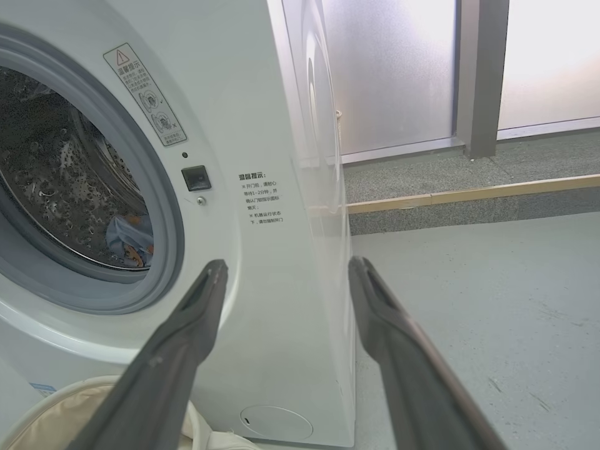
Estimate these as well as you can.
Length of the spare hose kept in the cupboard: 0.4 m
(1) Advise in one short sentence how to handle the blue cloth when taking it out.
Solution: Pinch a loose fold of the cloth and pull it out slowly so it doesn't snag on the rim.
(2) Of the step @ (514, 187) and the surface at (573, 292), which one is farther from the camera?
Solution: the step @ (514, 187)
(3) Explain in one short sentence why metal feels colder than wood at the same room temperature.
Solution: Metal conducts heat away from your skin faster than wood does.
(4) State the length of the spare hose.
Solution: 0.4 m
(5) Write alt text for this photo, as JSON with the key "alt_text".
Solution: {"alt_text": "A gripper's two dark fingers in front of a white front-loading washing machine, with a cream fabric-like container below and a pale floor to the right."}
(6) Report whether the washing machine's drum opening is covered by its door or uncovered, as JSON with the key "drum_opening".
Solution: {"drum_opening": "uncovered"}
